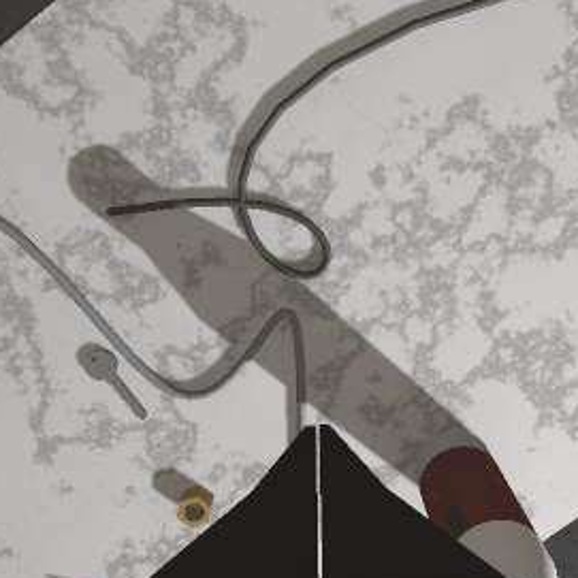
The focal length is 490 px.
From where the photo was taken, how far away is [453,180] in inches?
10.40

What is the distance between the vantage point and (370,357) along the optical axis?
0.302 m

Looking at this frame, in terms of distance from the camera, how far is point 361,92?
250 millimetres

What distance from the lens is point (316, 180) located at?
267mm

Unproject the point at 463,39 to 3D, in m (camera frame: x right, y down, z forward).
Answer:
(0.096, -0.136, 0.238)

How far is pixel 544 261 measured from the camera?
27.8cm

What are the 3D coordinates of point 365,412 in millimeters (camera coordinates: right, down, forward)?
(51, 73, 315)

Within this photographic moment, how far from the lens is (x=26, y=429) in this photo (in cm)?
32.4

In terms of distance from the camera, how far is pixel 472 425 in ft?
1.035

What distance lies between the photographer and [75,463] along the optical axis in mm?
331
